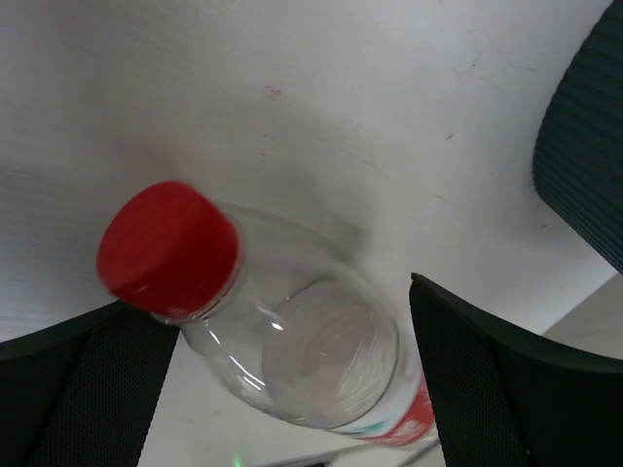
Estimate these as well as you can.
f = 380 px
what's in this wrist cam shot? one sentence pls A clear bottle with a red cap is on a light, marked surface near the dark gripper fingers, with a dark ribbed object at the upper right.
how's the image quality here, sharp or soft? It's soft and a bit blurry, with dim, uneven lighting.
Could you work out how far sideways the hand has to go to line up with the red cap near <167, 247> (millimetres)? 27 mm left.
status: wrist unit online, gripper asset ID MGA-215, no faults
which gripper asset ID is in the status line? Gripper asset ID MGA-215
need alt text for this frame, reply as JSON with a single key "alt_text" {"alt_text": "Clear plastic bottle with a red cap lying on a pale surface between two dark gripper fingers"}
